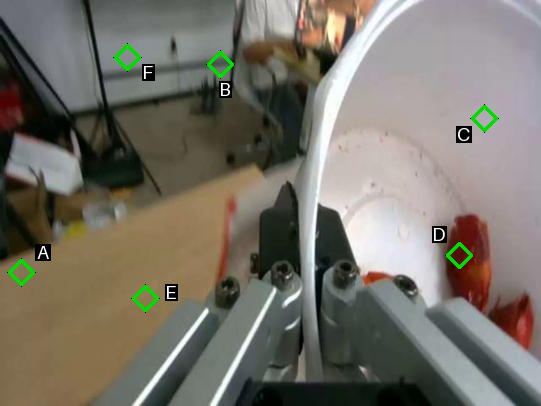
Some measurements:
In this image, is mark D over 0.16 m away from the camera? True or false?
true
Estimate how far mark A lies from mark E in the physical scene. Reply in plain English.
The straight-line distance between mark E and mark A is 0.216 m.
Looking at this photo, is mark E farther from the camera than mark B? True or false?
false
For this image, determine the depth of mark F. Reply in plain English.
In this image, the depth of mark F is roughly 2.304 m.
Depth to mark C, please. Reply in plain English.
The distance between the camera and mark C comes out to 0.199 m.
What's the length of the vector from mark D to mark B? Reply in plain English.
The direct distance between mark D and mark B works out to 2.932 m.
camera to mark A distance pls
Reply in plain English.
Mark A lies at roughly 0.460 m from the camera.
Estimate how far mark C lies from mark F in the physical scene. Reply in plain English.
distance from mark F to mark C is roughly 2.671 m
